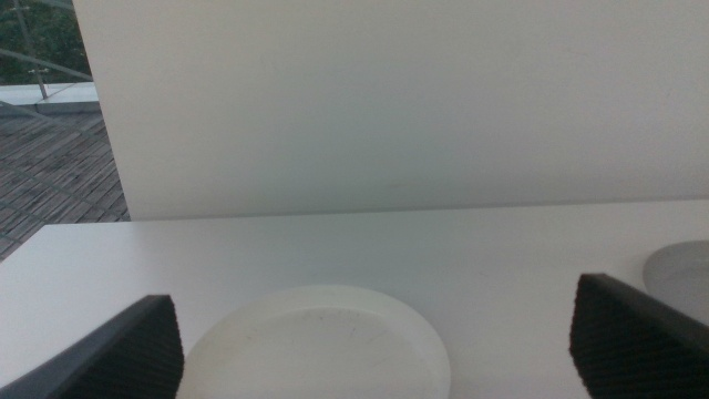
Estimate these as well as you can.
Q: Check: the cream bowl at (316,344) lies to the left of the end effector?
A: Yes
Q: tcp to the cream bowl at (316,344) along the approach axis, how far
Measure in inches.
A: 8.6 inches
